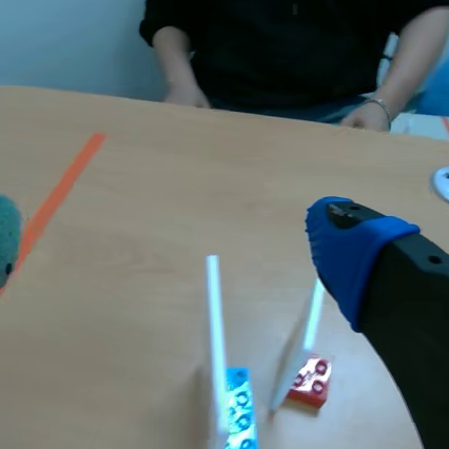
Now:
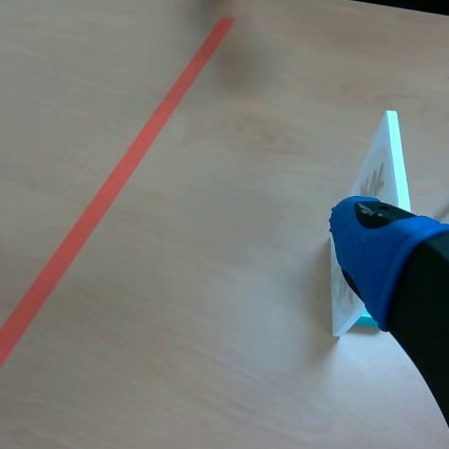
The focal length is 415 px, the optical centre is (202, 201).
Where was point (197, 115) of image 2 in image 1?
[66, 237]
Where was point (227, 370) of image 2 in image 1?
out of view
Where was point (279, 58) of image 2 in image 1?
[150, 171]
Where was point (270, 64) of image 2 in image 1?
[141, 178]
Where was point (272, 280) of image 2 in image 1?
[141, 420]
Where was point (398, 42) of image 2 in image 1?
[260, 149]
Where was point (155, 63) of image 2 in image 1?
[25, 184]
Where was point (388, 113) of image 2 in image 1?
[210, 257]
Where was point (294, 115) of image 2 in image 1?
[164, 229]
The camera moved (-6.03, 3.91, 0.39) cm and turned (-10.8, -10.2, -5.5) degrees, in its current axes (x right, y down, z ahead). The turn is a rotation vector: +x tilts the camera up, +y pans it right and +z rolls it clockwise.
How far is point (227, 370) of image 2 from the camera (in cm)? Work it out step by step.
Same point in image 1: out of view, so can't triangulate
Depth by eye: about 31.1 cm
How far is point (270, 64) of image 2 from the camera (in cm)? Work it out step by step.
Same point in image 1: (141, 178)
Lens distortion: small
Corrected for the turn = (141, 178) rotated by (10.8, 10.2, 5.5) degrees = (221, 96)
Parallax in x = 221 - 270 = -49 px
Pixels from centre = 221 - 202 = 19 px
Depth = (focal length * move right - pixels from centre * move ahead) / parallax = (415 * (-6.03) - 19 * 0.39) / (-49) = (-2502.45 - 7.41) / (-49) = -2509.86 / (-49) = 51.2 cm
